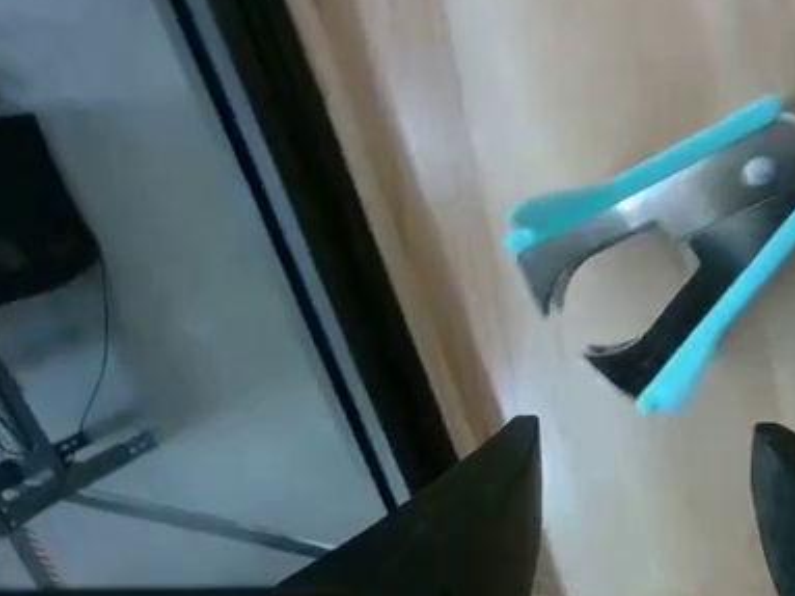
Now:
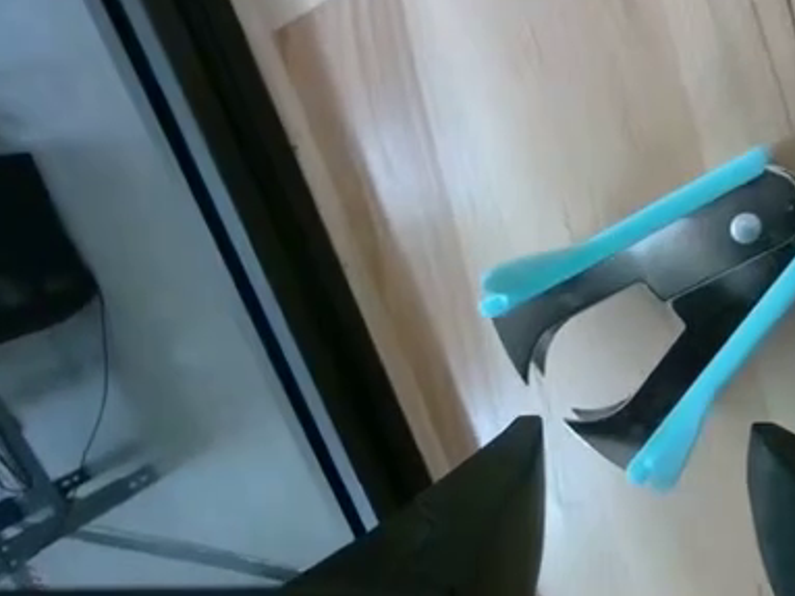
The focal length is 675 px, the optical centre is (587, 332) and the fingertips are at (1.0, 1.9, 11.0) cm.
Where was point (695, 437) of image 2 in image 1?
[700, 372]
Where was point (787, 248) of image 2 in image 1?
out of view
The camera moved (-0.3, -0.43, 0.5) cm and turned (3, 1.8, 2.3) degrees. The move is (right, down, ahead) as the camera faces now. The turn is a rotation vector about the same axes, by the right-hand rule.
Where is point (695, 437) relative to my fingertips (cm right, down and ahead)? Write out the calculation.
Same point in image 1: (700, 372)
Lens distortion: small
Corrected for the turn = (700, 372) rotated by (-3, -1.8, -2.3) degrees = (681, 403)
Disparity in y = 403 − 437 = -34 px
Pixels from centre = 403 − 332 = 71 px
Depth = (focal length × move down − pixels from centre × move ahead) / disparity = (675 × (-0.43) − 71 × 0.5) / (-34) = (-290.25 − 35.5) / (-34) = -325.75 / (-34) = 9.6 cm
Right of the camera = (x − centre x) × depth / focal length = (695 − 587) × 9.6 / 675 = 1.5 cm
Down from the camera = (y − centre y) × depth / focal length = (437 − 332) × 9.6 / 675 = 1.5 cm
Offset = (right, down, depth) − fingertips = (1.5, 1.5, 9.6) − (1.0, 1.9, 11.0) = (0.5, -0.4, -1.4) cm
Between the fingers? yes
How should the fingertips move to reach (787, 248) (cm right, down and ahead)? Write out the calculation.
Same point in image 1: out of view, so can't triangulate
Depth ≈ 10.1 cm
Right of the camera = (x − centre x) × depth / focal length = (787 − 587) × 10.1 / 675 = 3.0 cm
Down from the camera = (y − centre y) × depth / focal length = (248 − 332) × 10.1 / 675 = -1.3 cm
Offset = (right, down, depth) − fingertips = (3.0, -1.3, 10.1) − (1.0, 1.9, 11.0) = (2.0, -3.2, -0.9) cm
Between the fingers? no
